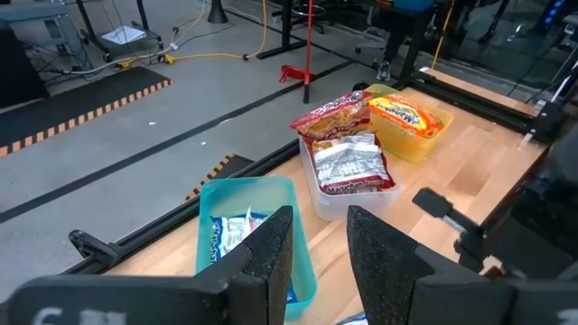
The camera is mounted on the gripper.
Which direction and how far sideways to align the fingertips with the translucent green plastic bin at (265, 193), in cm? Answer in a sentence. Relative to the jaws, the side-to-side position of the translucent green plastic bin at (265, 193) is 5.0 centimeters to the left.
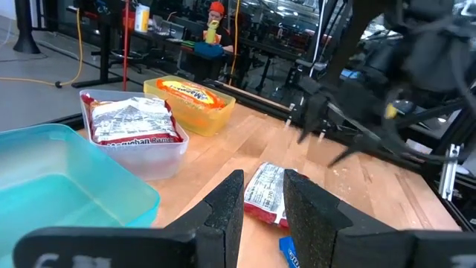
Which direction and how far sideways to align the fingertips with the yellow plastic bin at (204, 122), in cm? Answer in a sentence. Relative to the jaws, the side-to-side position of the yellow plastic bin at (204, 122) is 8.6 centimeters to the left.
